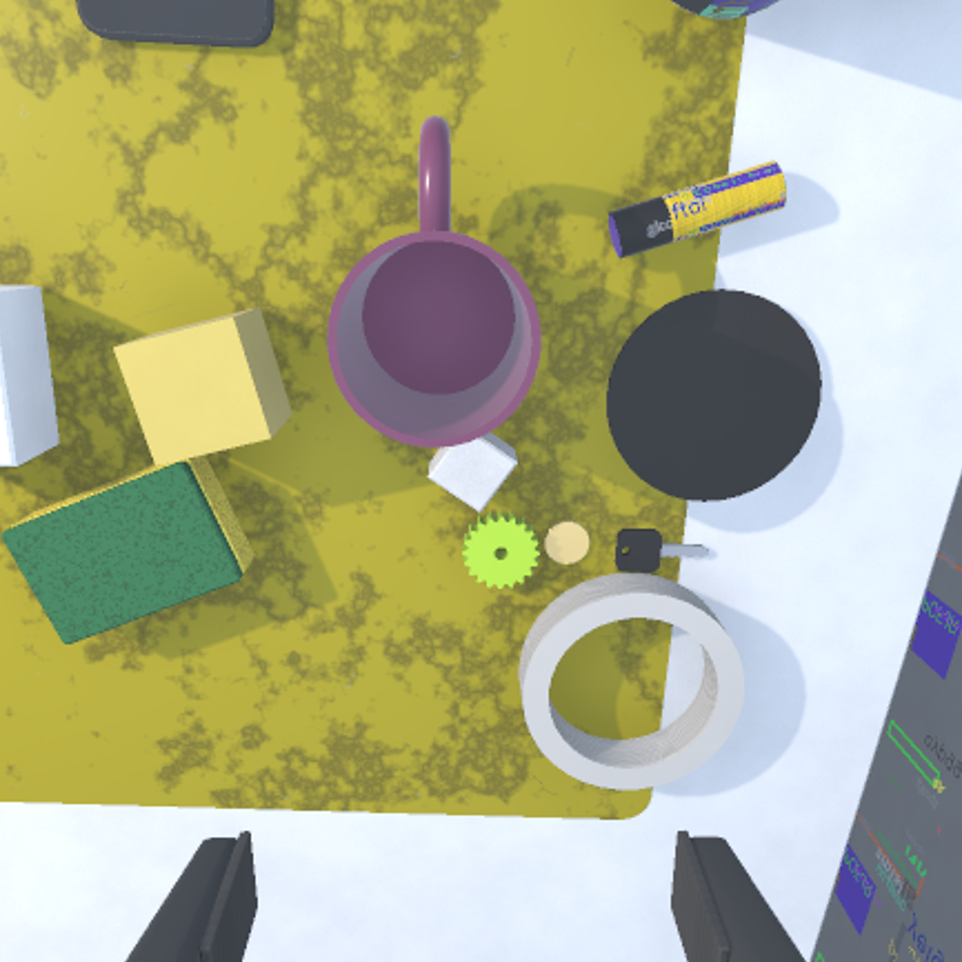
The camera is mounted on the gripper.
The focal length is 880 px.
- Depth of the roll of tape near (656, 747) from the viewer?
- 418 mm
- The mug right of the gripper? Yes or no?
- No
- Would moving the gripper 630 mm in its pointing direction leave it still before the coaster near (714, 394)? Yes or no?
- No
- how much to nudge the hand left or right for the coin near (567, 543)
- Right 48 mm
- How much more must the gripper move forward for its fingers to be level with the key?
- 260 mm
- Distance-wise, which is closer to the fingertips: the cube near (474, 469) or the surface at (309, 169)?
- The cube near (474, 469)
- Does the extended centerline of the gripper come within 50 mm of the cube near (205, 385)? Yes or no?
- No
